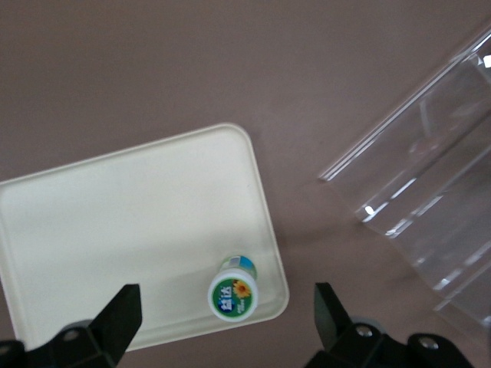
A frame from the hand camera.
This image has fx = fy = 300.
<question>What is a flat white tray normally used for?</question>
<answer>Holding or carrying small items.</answer>
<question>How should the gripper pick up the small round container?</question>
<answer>Close the fingers gently around its sides and lift it straight up.</answer>
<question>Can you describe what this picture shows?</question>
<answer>Two black gripper fingers reach in over a brown surface, where a small white container with a green label sits on a white tray near a clear plastic object.</answer>
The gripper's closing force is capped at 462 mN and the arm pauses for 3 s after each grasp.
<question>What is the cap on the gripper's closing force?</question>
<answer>462 mN</answer>
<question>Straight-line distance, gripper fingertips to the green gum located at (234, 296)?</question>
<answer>Around 17.9 cm, I'd say.</answer>
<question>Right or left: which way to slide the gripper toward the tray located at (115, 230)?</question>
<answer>Confirmed: left.</answer>
